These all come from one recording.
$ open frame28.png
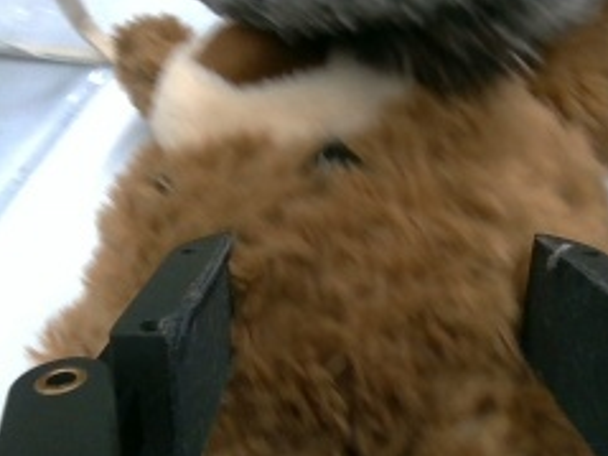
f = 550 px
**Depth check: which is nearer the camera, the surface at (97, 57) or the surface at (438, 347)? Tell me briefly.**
the surface at (438, 347)

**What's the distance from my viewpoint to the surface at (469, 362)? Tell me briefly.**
About 82 mm from the camera.

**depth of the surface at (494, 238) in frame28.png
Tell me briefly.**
About 85 mm from the camera.

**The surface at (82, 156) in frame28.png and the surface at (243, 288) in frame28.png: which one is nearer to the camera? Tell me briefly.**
The surface at (243, 288) in frame28.png, I think.

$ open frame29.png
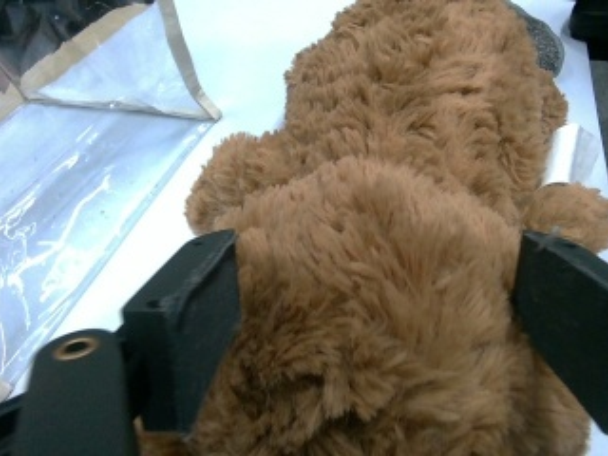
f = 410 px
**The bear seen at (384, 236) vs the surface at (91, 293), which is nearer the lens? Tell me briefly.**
The closer one is the bear seen at (384, 236).

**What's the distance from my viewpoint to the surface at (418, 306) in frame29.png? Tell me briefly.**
I'd say 73 mm.

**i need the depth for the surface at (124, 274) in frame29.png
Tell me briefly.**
Maybe 267 mm.

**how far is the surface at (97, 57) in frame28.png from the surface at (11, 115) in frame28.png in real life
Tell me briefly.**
They're about 55 mm apart.

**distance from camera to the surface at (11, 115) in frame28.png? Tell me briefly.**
298 mm from the camera.

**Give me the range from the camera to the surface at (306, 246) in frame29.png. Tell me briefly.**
Depth: 83 mm.

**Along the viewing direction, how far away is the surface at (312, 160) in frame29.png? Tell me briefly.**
That's 136 mm.

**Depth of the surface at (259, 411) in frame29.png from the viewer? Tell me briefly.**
Depth: 74 mm.

